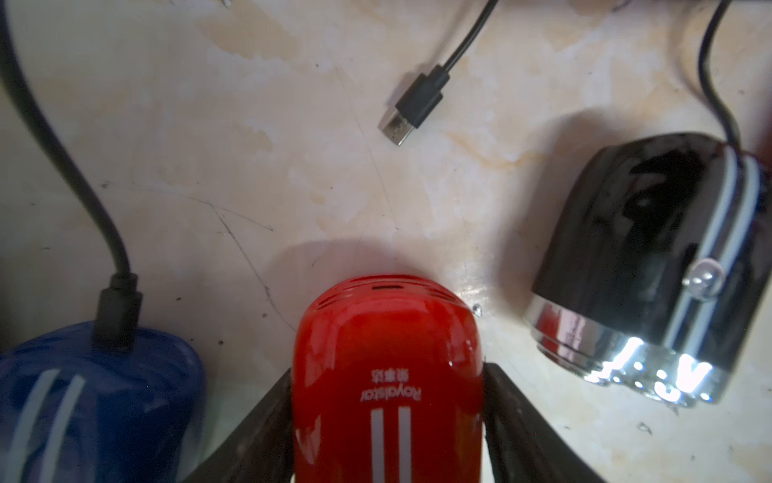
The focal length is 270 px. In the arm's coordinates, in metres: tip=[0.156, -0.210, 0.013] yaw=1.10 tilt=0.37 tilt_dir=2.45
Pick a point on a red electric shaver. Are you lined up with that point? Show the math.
Red electric shaver: at (389, 355)
Where the gripper would land: (388, 385)
Gap right in the image: about -0.002 m
Gap up in the image: about 0.025 m
Image right, in the arm's axes = (cos(yaw), sin(yaw)) = (cos(1.10), sin(1.10)) = (0.454, 0.891)
Image up, in the arm's axes = (-sin(yaw), cos(yaw)) = (-0.891, 0.454)
Move = gap right * image right + gap up * image up = -0.002 * (0.454, 0.891) + 0.025 * (-0.891, 0.454) = (-0.023, 0.010) m
Target = tip + move = (0.156, -0.210) + (-0.023, 0.010) = (0.133, -0.200) m
Length of the move = sqrt((-0.023)^2 + 0.010^2) = 0.025 m
Lined up (within 0.02 m)? 0.025 >= 0.02, so no
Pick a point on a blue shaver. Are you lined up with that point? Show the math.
Blue shaver: at (95, 397)
Where the gripper would land: (388, 385)
Gap right in the image: about -0.074 m
Gap up in the image: about 0.016 m, after correcting for the viewing angle (in raw pixels, the point is below the landing spot)
Image right, in the arm's axes = (cos(yaw), sin(yaw)) = (cos(1.10), sin(1.10)) = (0.454, 0.891)
Image up, in the arm's axes = (-sin(yaw), cos(yaw)) = (-0.891, 0.454)
Move = gap right * image right + gap up * image up = -0.074 * (0.454, 0.891) + 0.016 * (-0.891, 0.454) = (-0.048, -0.059) m
Target = tip + move = (0.156, -0.210) + (-0.048, -0.059) = (0.108, -0.269) m
Length of the move = sqrt((-0.048)^2 + (-0.059)^2) = 0.076 m
Lined up (within 0.02 m)? 0.076 >= 0.02, so no
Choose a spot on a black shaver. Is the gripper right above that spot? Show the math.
Black shaver: at (644, 268)
Where the gripper would land: (388, 385)
Gap right in the image: about 0.064 m
Gap up in the image: about 0.044 m
Image right, in the arm's axes = (cos(yaw), sin(yaw)) = (cos(1.10), sin(1.10)) = (0.454, 0.891)
Image up, in the arm's axes = (-sin(yaw), cos(yaw)) = (-0.891, 0.454)
Move = gap right * image right + gap up * image up = 0.064 * (0.454, 0.891) + 0.044 * (-0.891, 0.454) = (-0.010, 0.077) m
Target = tip + move = (0.156, -0.210) + (-0.010, 0.077) = (0.146, -0.133) m
Length of the move = sqrt((-0.010)^2 + 0.077^2) = 0.078 m
Lined up (within 0.02 m)? 0.078 >= 0.02, so no
